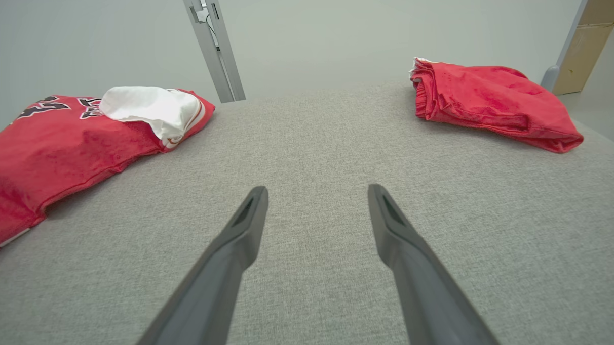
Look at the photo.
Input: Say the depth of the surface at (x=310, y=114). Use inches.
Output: About 13.6 in.
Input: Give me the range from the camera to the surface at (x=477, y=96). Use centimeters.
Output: About 26.9 cm.
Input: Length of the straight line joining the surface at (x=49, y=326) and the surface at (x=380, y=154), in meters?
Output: About 0.303 m.
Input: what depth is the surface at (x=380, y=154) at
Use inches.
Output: About 10.2 in.
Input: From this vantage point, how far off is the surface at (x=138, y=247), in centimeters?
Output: About 20.2 cm.
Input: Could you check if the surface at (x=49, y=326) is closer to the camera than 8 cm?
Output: No.
